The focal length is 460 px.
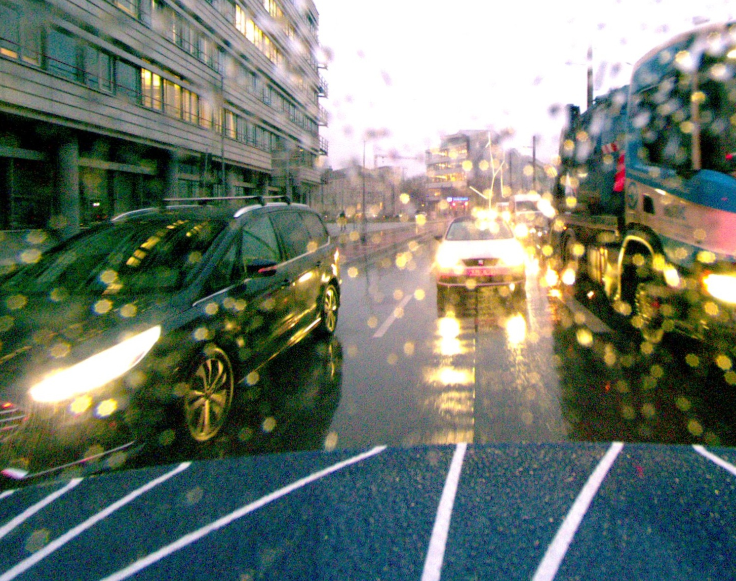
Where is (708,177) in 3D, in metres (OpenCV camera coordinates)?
(2.63, -0.84, 3.05)

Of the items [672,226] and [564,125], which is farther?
[564,125]

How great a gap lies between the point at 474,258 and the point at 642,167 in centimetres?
462

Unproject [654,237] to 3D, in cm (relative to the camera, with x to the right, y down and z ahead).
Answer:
(273, -47, 396)

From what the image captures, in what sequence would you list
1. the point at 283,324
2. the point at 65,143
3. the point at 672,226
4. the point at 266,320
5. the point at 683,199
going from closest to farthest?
the point at 683,199
the point at 672,226
the point at 266,320
the point at 283,324
the point at 65,143

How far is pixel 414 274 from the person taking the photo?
1256 cm

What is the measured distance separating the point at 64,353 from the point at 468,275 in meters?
6.53

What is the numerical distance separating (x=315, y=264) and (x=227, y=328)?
224 centimetres

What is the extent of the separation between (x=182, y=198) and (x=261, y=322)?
22.7 m

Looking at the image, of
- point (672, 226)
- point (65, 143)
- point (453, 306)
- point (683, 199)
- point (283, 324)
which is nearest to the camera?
point (683, 199)

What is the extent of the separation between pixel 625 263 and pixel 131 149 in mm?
21060

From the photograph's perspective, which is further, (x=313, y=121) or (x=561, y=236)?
(x=313, y=121)

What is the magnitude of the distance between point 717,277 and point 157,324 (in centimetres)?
394

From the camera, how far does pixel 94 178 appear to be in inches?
765

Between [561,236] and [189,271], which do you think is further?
[561,236]

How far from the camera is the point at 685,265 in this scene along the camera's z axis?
3.45 meters

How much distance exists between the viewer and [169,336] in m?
3.39

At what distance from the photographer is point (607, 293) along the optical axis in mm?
5498

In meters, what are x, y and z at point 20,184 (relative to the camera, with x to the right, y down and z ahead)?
(-10.55, -3.45, 16.52)

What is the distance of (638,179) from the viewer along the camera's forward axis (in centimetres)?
425

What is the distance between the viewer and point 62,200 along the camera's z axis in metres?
16.8

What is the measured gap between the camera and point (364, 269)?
1423cm

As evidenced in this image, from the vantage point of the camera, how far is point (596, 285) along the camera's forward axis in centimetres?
636
